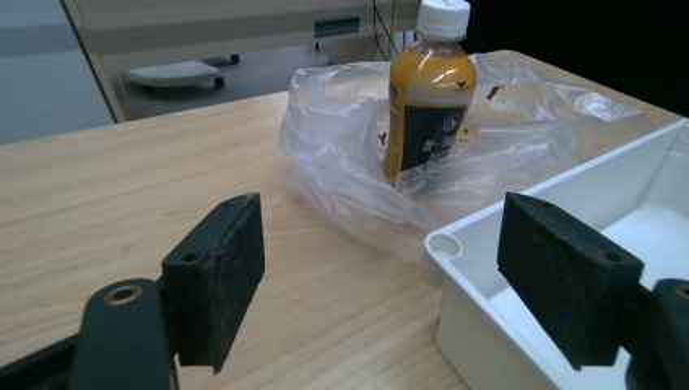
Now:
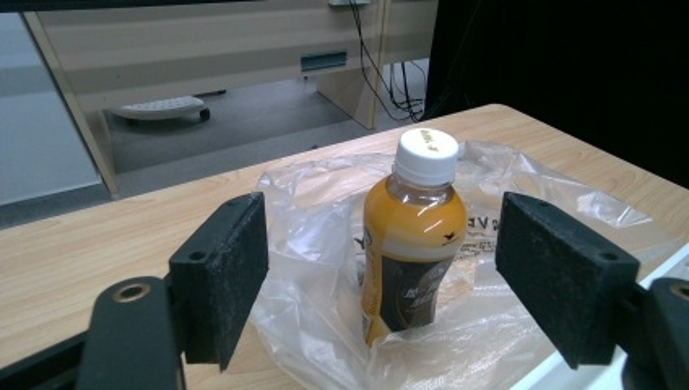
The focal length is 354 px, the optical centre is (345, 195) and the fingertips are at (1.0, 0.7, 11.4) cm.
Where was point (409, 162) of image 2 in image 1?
[431, 17]
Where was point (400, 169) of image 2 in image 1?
[423, 27]
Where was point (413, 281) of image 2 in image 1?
[430, 132]
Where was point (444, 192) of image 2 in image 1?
[457, 45]
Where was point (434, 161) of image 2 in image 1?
[450, 13]
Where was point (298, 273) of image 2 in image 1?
[332, 131]
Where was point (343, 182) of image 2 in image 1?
[366, 90]
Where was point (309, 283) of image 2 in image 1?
[341, 139]
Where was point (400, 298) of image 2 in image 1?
[418, 151]
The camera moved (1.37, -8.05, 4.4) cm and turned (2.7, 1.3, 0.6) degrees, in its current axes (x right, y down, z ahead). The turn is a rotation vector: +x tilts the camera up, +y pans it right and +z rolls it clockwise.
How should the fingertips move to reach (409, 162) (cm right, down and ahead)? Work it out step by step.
Match in image 1: (431, 17)
Lens distortion: small
Corrected for the turn = (431, 17) rotated by (-2.7, -1.3, -0.6) degrees = (419, 37)
Disparity in y = 37 − 162 = -125 px
Pixels from centre = 37 − 195 = -158 px
Depth = (focal length × move down − pixels from centre × move ahead) ÷ disparity = (354 × (-8.05) − (-158) × 4.4) ÷ (-125) = (-2849.7 − (-695.2)) ÷ (-125) = -2154.5 ÷ (-125) = 17.2 cm
Right of the camera = (x − centre x) × depth ÷ focal length = (409 − 345) × 17.2 ÷ 354 = 3.1 cm
Down from the camera = (y − centre y) × depth ÷ focal length = (162 − 195) × 17.2 ÷ 354 = -1.6 cm
From the fingertips = (right, down, depth) − fingertips = (3.1, -1.6, 17.2) − (1.0, 0.7, 11.4) = (2.1, -2.3, 5.8) cm
Is that point where the fingertips would close? no
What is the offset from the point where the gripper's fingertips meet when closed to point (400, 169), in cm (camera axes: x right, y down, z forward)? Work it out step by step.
Match in image 1: (423, 27)
Lens distortion: small
Corrected for the turn = (423, 27) rotated by (-2.7, -1.3, -0.6) degrees = (411, 47)
Disparity in y = 47 − 169 = -122 px
Pixels from centre = 47 − 195 = -148 px
Depth = (focal length × move down − pixels from centre × move ahead) ÷ disparity = (354 × (-8.05) − (-148) × 4.4) ÷ (-122) = (-2849.7 − (-651.2)) ÷ (-122) = -2198.5 ÷ (-122) = 18.0 cm
Right of the camera = (x − centre x) × depth ÷ focal length = (400 − 345) × 18.0 ÷ 354 = 2.8 cm
Down from the camera = (y − centre y) × depth ÷ focal length = (169 − 195) × 18.0 ÷ 354 = -1.3 cm
From the fingertips = (right, down, depth) − fingertips = (2.8, -1.3, 18.0) − (1.0, 0.7, 11.4) = (1.8, -2.0, 6.6) cm
Is that point where the fingertips would close? no
